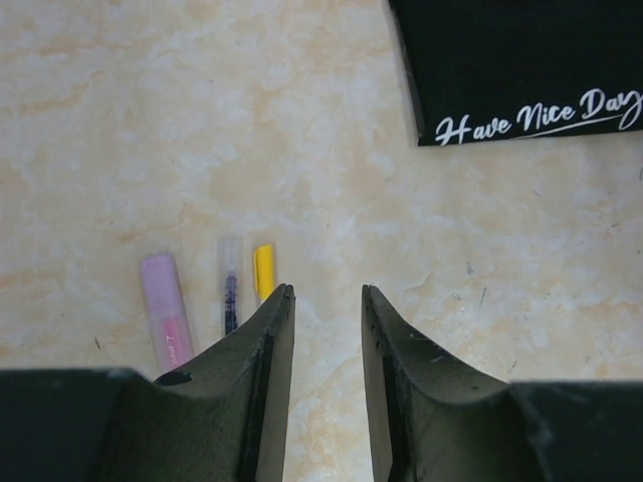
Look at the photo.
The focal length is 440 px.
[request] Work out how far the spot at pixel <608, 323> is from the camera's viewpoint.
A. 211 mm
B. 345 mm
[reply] B
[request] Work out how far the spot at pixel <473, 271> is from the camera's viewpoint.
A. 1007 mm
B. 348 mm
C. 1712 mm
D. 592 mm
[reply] B
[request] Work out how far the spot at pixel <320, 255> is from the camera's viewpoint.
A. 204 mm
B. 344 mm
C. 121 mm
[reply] B
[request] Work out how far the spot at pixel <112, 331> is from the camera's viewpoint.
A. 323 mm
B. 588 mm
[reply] A
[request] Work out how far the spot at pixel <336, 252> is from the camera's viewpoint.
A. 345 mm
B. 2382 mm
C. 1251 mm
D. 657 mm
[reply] A
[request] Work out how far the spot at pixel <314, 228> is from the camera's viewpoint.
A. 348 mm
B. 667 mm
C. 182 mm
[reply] A
